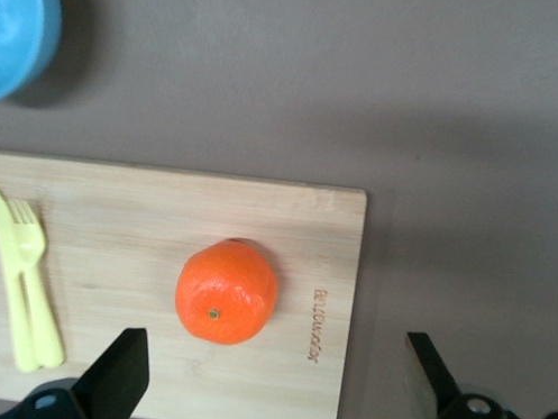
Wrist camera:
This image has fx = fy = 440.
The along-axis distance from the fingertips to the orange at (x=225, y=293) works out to 5.4 inches.
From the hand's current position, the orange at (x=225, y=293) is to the left.
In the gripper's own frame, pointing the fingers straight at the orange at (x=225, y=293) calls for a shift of 1.8 inches to the left and 0.8 inches down.
